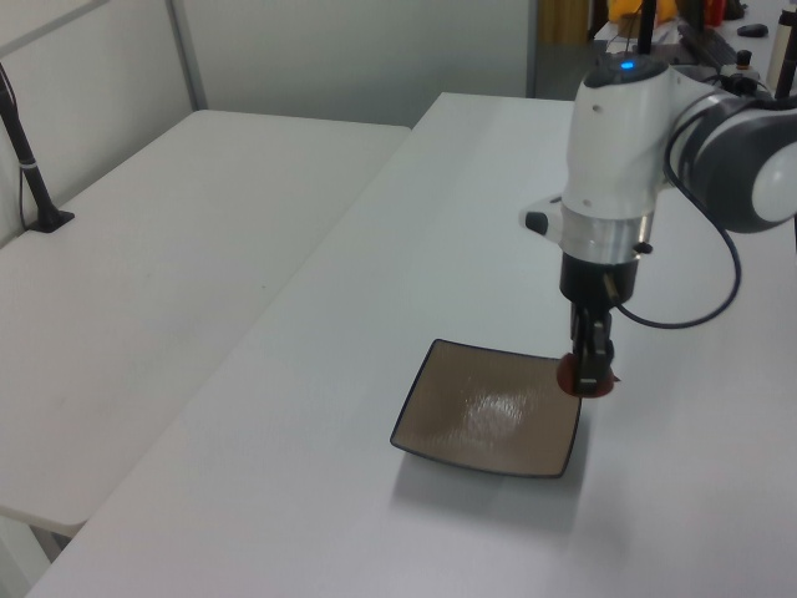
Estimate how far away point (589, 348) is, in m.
0.760
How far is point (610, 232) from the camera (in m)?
0.708
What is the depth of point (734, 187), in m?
0.625
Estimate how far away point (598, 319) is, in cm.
76.7
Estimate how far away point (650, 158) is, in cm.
67.5
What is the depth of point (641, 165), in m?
0.674
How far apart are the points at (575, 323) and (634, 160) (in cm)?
19.3
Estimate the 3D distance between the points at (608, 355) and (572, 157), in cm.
20.1
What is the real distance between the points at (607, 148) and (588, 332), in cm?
19.6
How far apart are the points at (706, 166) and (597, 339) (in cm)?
20.5
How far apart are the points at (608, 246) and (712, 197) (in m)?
0.108
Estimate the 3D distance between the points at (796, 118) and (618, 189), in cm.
15.1
